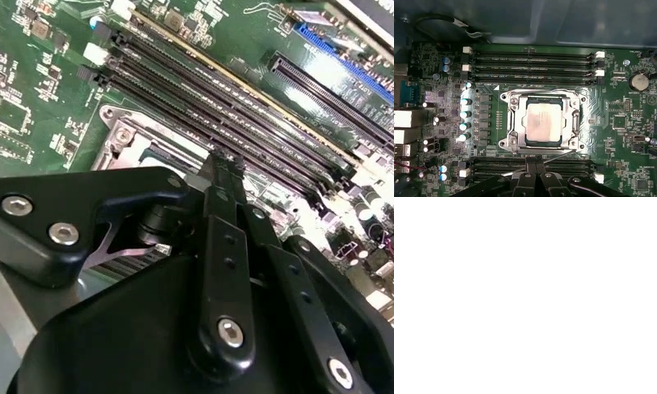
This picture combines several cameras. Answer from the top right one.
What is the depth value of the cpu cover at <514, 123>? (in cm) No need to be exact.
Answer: Roughly 19 cm.
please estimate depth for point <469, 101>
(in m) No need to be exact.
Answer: Its depth is about 0.19 m.
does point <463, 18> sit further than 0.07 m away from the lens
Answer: yes
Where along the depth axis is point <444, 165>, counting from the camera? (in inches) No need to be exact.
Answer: Somewhere near 7 in.
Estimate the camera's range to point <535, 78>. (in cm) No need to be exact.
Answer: 19 cm or so.
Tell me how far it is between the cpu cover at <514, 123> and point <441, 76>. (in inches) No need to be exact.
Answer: It comes to 4 in.
